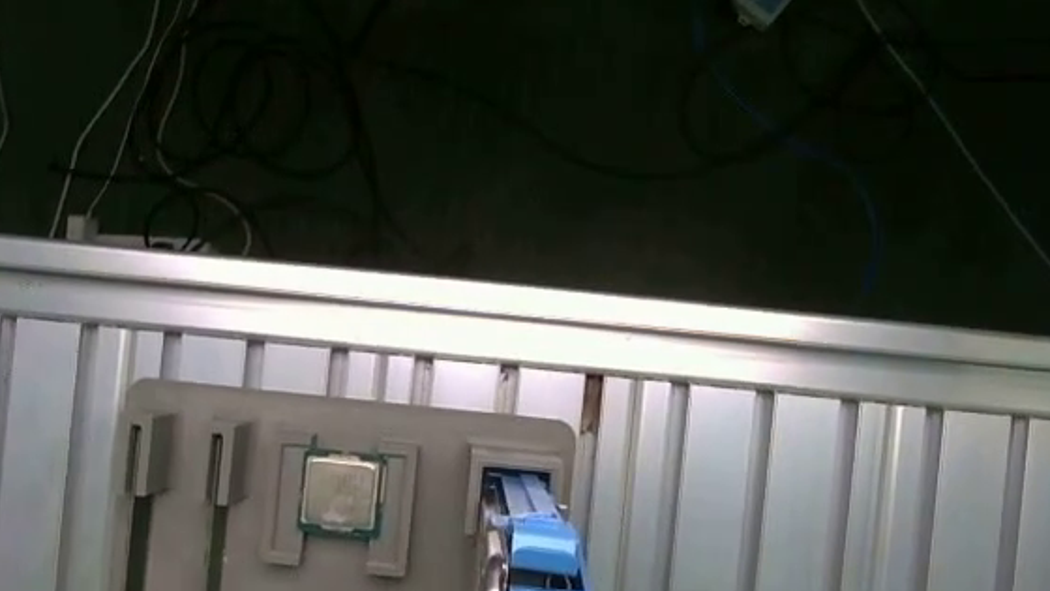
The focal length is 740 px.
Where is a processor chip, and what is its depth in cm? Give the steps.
Location: (340, 498)
Endpoints: (338, 533), (345, 455)
Apparent size = √((345 − 338)² + (533 − 455)²) = 78 px
Actual size ≈ 3.5 cm
Distance from the camera = focal length × actual size / apparent size = 740 × 3.5 / 78 = 33.2 cm
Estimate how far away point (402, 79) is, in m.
1.164
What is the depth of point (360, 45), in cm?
116.6
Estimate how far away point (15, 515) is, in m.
0.347
